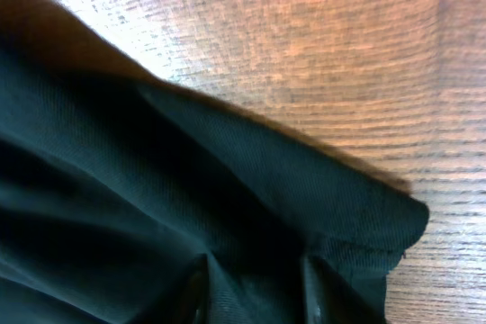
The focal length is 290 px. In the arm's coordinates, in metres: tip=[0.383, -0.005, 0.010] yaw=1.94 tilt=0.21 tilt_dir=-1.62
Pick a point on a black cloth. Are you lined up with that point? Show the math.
Black cloth: pixel (167, 216)
Where the gripper would land: (271, 241)
Offset right in the picture ~ -0.037 m
Offset up in the picture ~ 0.010 m
Picture right, in the arm's axes = (cos(yaw), sin(yaw)) = (cos(1.94), sin(1.94)) = (-0.361, 0.933)
Picture up, in the arm's axes = (-sin(yaw), cos(yaw)) = (-0.933, -0.361)
Move = offset right * picture right + offset up * picture up = -0.037 * (-0.361, 0.933) + 0.010 * (-0.933, -0.361) = (0.004, -0.038) m
Goal = tip + move = (0.383, -0.005) + (0.004, -0.038) = (0.387, -0.043) m
Length of the move = sqrt(0.004**2 + (-0.038)**2) = 0.038 m
Lined up (within 0.02 m)? 0.038 >= 0.02, so no
